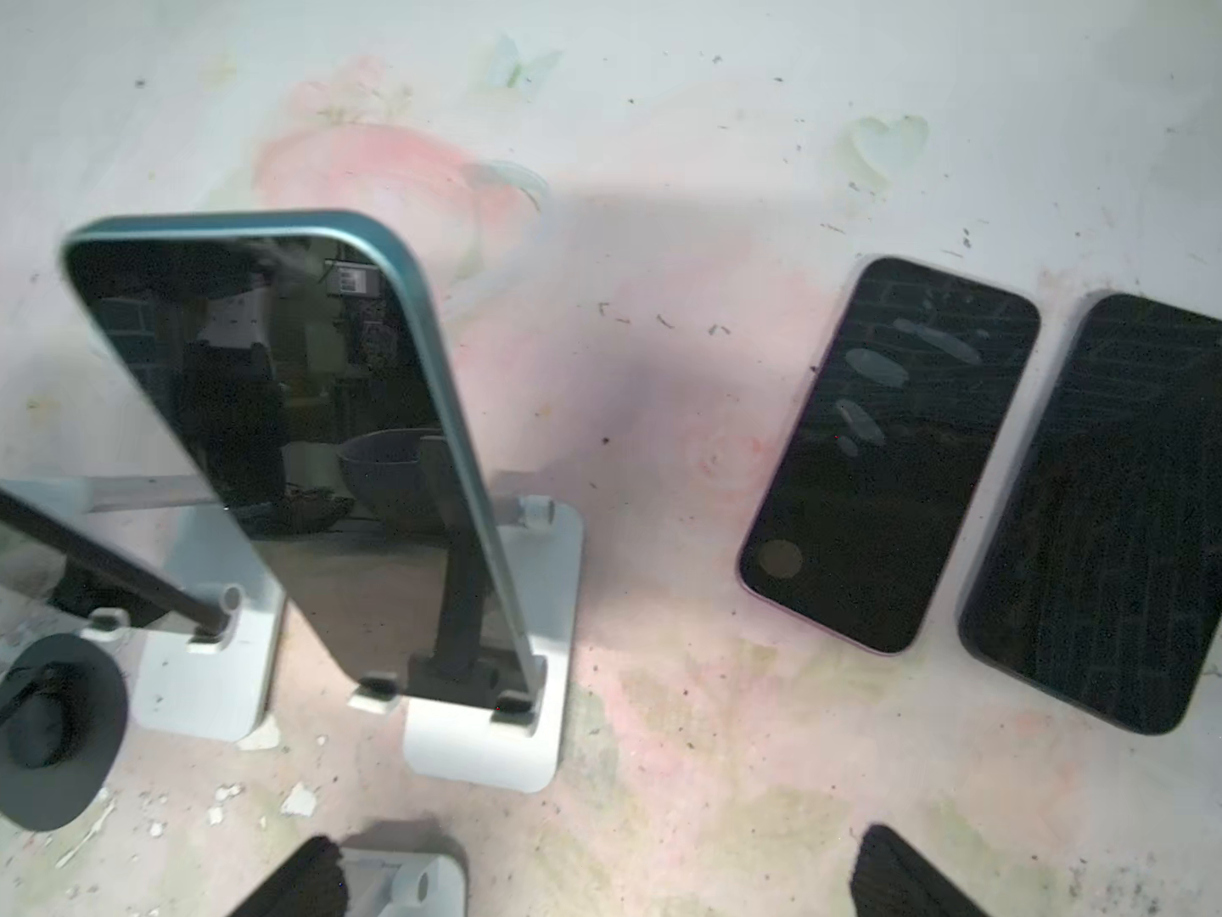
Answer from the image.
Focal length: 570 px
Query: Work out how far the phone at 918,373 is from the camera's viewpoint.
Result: I'd say 23.3 centimeters.
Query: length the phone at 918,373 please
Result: Best guess, 14.7 centimeters.
